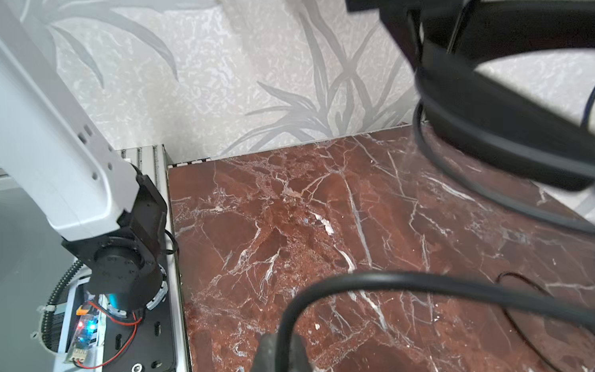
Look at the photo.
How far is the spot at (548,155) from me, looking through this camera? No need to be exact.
5 in, roughly.
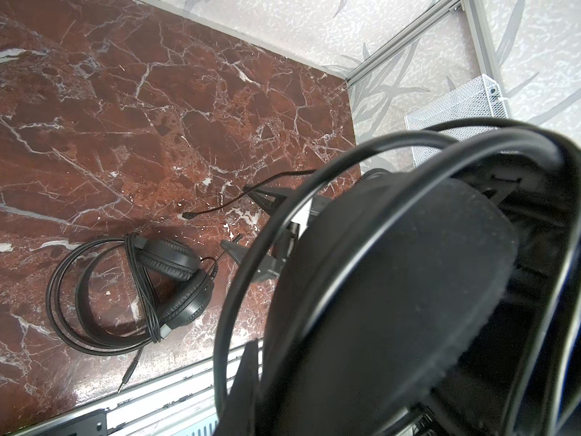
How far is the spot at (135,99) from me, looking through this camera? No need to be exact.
18 in, roughly.
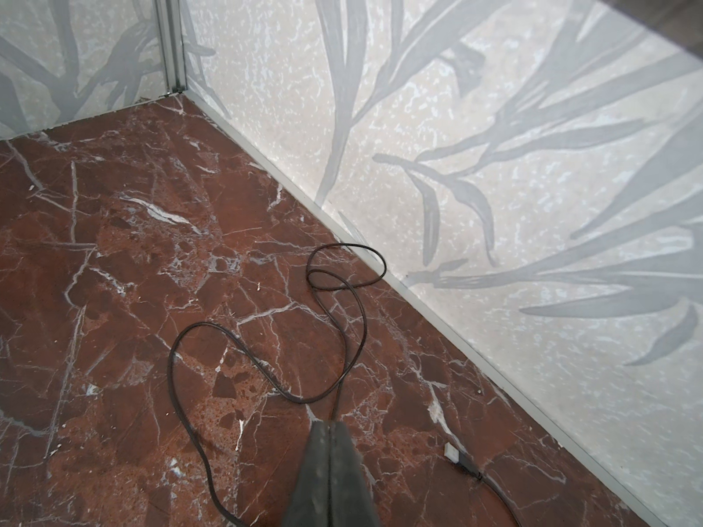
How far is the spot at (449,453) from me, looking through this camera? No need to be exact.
14 in, roughly.
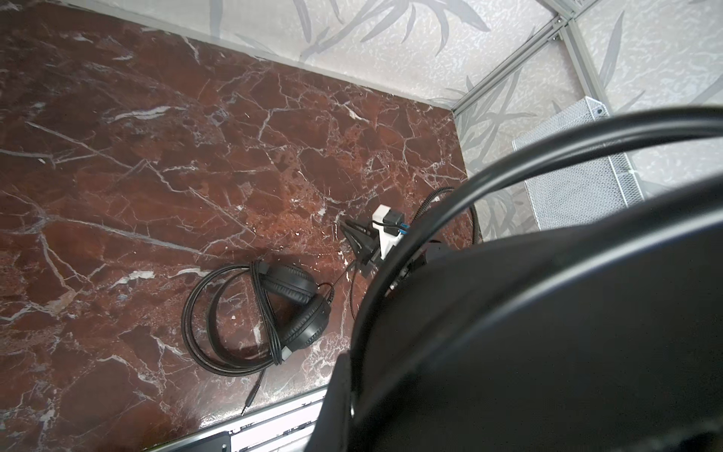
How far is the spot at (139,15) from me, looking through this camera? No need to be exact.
20 in, roughly.
